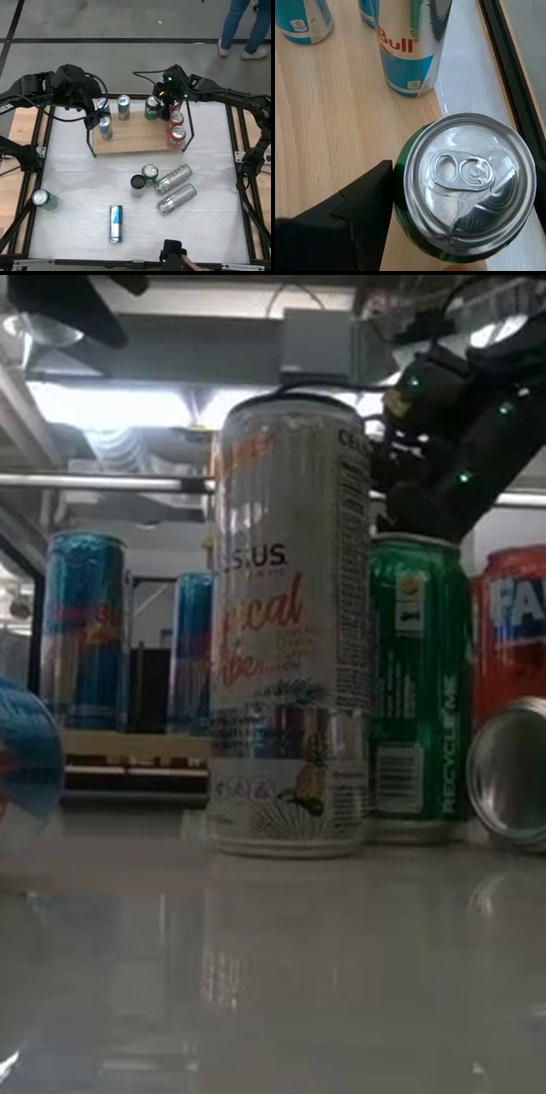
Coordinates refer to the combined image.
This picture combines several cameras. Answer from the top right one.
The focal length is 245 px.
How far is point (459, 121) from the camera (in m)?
0.106
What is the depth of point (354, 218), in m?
0.065
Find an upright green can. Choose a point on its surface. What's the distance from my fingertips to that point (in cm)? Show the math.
Where the fingertips would meet: pixel (463, 177), depth: about 10.9 cm
Upright green can: pixel (464, 187), depth: about 9.5 cm
Ahead = object depth - fingertip depth = 9.5 - 10.9 = -1.4 cm
Right of the fingertips: about -0.1 cm
Down from the fingertips: about 0.1 cm
Straight-line distance = sqrt(ahead^2 + right^2 + down^2) = sqrt((-1.4)^2 + (-0.1)^2 + 0.1^2) = 1.4 cm
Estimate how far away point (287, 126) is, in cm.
20.4
